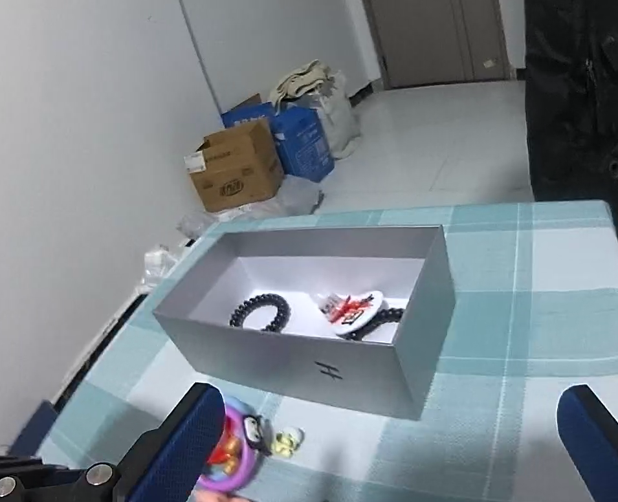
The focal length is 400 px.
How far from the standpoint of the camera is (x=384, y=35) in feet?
7.525

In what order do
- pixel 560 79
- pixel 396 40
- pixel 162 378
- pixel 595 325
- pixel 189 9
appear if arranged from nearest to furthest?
pixel 595 325 → pixel 162 378 → pixel 560 79 → pixel 189 9 → pixel 396 40

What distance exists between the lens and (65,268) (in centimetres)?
98.7

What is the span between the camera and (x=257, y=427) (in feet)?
0.684

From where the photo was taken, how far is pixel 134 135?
45.37 inches

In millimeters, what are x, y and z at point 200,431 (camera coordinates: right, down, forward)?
(-29, 44, 91)

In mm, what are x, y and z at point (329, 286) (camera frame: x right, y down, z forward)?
(16, 27, 303)

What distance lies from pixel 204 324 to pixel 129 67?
119.2 centimetres

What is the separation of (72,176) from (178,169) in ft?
1.323

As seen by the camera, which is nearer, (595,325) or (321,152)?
(595,325)

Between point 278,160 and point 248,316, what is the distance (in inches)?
42.55

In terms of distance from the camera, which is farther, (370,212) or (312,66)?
(312,66)

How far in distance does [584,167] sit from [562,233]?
161 mm

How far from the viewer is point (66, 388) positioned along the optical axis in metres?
0.954

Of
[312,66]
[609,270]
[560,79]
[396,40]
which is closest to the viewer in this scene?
[609,270]

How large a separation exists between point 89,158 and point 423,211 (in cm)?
104.1

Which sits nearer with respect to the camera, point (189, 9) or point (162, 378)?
point (162, 378)

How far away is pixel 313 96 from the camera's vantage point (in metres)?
1.489

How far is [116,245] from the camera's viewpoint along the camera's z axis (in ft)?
3.698

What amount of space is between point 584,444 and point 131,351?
1.181 feet

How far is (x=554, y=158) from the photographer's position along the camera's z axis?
0.404 meters

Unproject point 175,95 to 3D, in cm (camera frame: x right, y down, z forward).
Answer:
(-48.6, -53.4, 126.7)

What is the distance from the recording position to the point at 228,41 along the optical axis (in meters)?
1.436
